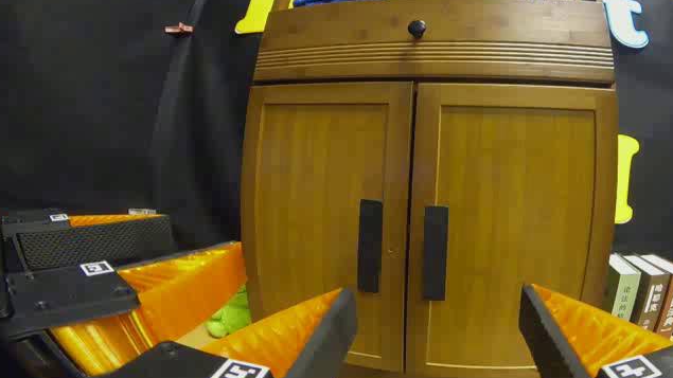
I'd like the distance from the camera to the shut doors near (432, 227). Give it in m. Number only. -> 0.417
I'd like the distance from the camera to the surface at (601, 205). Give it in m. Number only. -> 0.341
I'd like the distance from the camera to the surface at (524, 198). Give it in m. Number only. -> 0.389
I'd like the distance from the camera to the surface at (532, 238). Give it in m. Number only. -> 0.389
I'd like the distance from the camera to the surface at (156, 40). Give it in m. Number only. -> 0.955
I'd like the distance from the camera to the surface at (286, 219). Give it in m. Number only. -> 0.528
